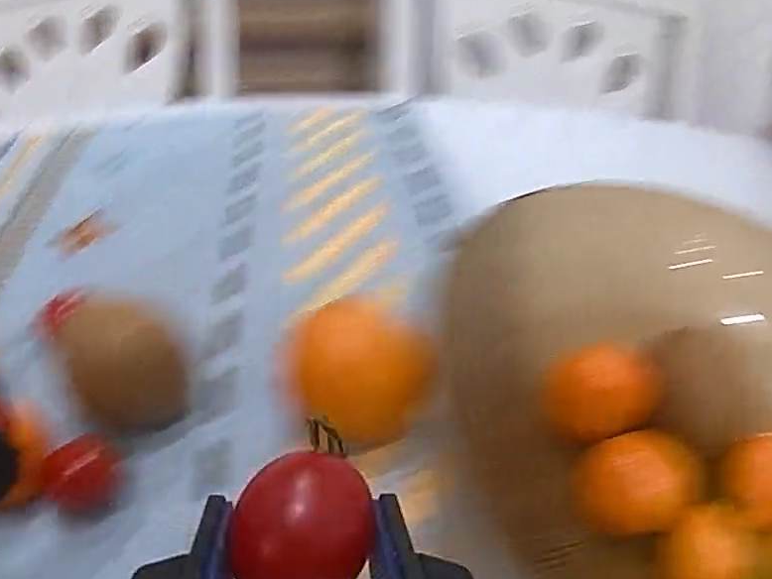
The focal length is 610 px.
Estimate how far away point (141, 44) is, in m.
0.630
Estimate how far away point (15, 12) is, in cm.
57.6
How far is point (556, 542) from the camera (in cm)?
21.3
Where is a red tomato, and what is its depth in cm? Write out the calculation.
Location: (304, 520)
Endpoints: (228, 532), (374, 532)
Apparent span = 374 - 228 = 146 px
Actual span ≈ 2.7 cm
Distance from the camera = focal length · actual span / apparent span = 610 · 2.7 / 146 = 11.3 cm
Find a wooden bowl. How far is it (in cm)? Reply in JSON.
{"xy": [563, 269], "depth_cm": 26.9}
